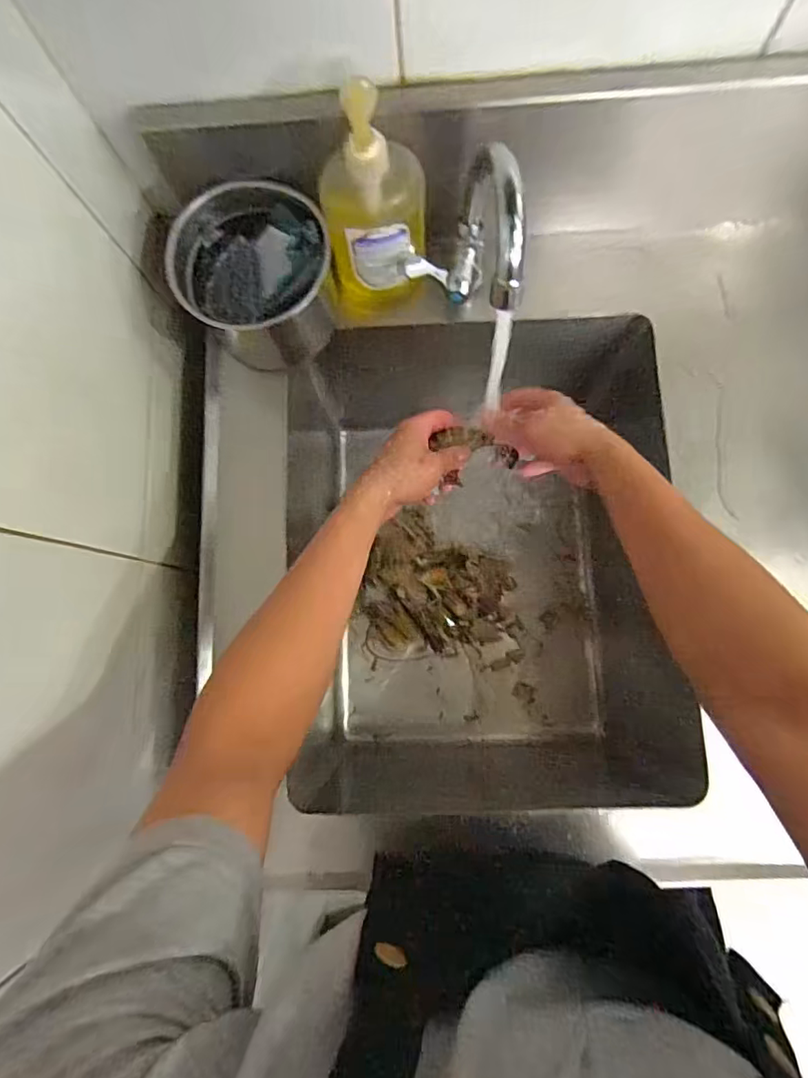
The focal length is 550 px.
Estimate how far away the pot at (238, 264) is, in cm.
57.3
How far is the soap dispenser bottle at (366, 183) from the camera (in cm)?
52.0
